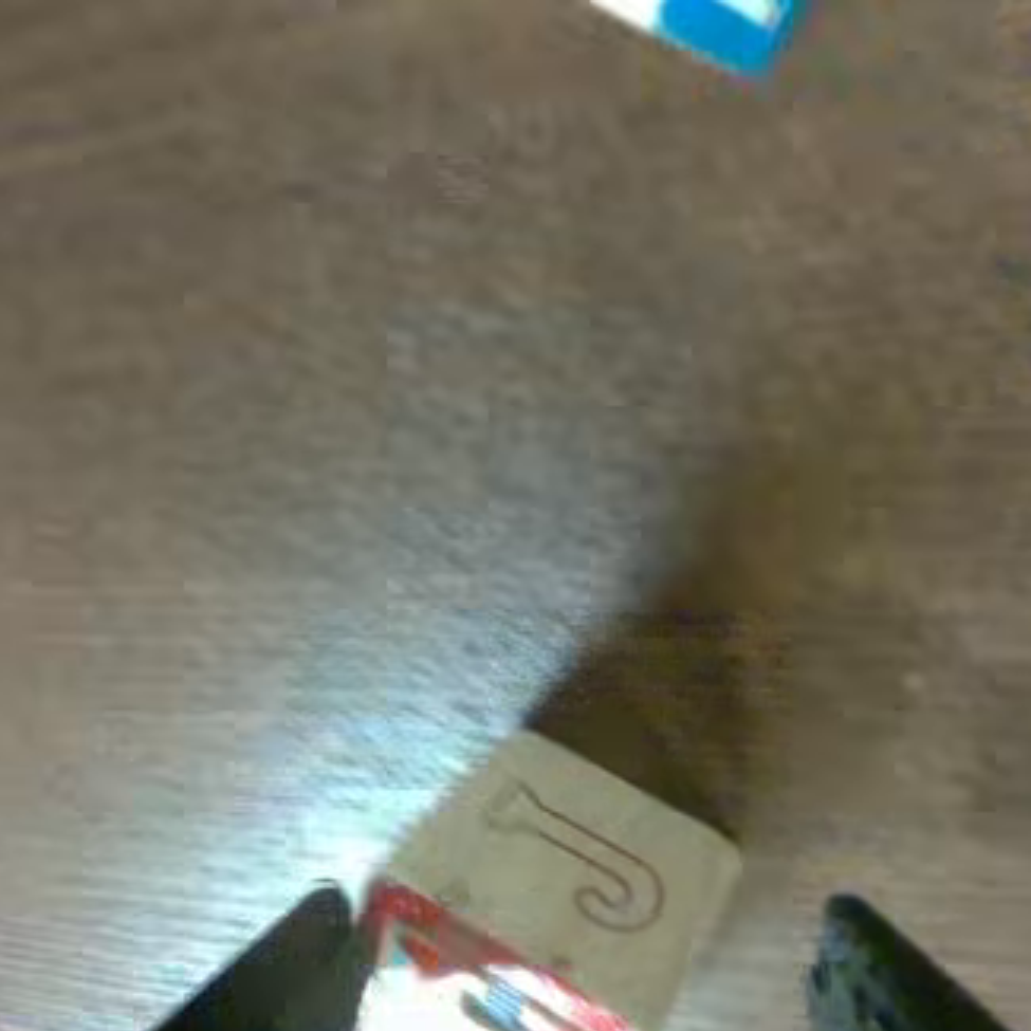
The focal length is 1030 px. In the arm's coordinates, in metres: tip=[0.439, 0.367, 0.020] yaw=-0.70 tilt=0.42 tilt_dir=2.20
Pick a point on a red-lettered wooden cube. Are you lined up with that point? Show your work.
Red-lettered wooden cube: pixel (597, 858)
Where the gripper would land: (578, 945)
Gap right in the picture ~ -0.003 m
Gap up in the picture ~ 0.003 m
Picture right, in the arm's axes = (cos(yaw), sin(yaw)) = (cos(-0.70), sin(-0.70)) = (0.765, -0.644)
Picture up, in the arm's axes = (-sin(yaw), cos(yaw)) = (0.644, 0.765)
Move = gap right * picture right + gap up * picture up = -0.003 * (0.765, -0.644) + 0.003 * (0.644, 0.765) = (0.000, 0.004) m
New position = tip + move = (0.439, 0.367) + (0.000, 0.004) = (0.439, 0.371) m
Distance to move = sqrt(0.000**2 + 0.004**2) = 0.004 m
Lined up (within 0.02 m)? 0.004 < 0.02, so yes
